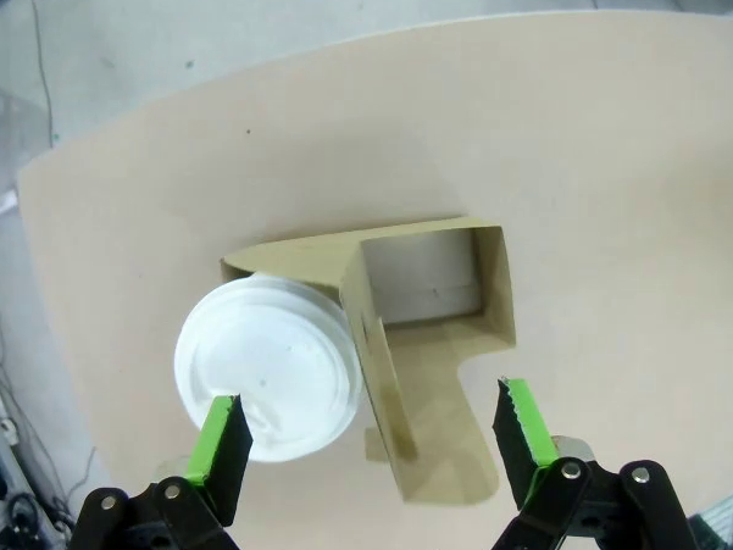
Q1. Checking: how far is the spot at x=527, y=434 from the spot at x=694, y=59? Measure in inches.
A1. 18.2

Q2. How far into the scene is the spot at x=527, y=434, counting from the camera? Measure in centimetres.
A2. 11.5

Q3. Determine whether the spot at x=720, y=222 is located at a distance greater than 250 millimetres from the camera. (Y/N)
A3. Y

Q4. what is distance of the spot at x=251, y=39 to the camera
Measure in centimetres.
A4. 115.9

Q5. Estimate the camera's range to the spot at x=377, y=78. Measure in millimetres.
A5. 342

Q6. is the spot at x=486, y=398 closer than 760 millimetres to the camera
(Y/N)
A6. Y

